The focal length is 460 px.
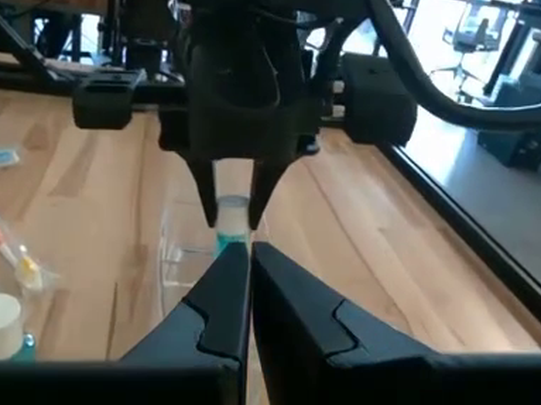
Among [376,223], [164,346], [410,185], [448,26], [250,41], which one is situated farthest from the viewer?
[448,26]

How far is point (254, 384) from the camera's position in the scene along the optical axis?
0.294m

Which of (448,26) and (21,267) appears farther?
(448,26)

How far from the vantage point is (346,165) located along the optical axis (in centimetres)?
62.6

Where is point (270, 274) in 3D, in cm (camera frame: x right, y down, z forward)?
(0.0, 1.4, 8.8)

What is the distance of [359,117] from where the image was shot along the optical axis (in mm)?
238

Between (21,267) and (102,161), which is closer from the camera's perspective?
(21,267)

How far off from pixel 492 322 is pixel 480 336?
2.7 cm

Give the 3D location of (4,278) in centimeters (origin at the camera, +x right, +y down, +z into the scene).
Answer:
(-19.4, 5.6, 31.4)

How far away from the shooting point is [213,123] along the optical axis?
0.218m

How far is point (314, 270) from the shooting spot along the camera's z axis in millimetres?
413

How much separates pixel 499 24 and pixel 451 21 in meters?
0.459

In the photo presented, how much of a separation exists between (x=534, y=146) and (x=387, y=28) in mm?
3500

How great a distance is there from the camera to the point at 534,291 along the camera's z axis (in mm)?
435

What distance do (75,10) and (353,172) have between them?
52.73 inches

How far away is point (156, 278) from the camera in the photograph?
1.168 feet

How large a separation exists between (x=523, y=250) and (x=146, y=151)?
219.9 centimetres

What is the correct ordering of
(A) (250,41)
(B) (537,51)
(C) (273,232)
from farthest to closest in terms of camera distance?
1. (B) (537,51)
2. (C) (273,232)
3. (A) (250,41)

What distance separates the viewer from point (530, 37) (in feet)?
12.339

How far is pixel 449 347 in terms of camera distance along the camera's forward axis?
14.48 inches

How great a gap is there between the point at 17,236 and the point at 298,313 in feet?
1.164

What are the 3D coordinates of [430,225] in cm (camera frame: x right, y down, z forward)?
(17.3, 2.4, 53.1)

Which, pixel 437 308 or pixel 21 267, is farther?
pixel 437 308
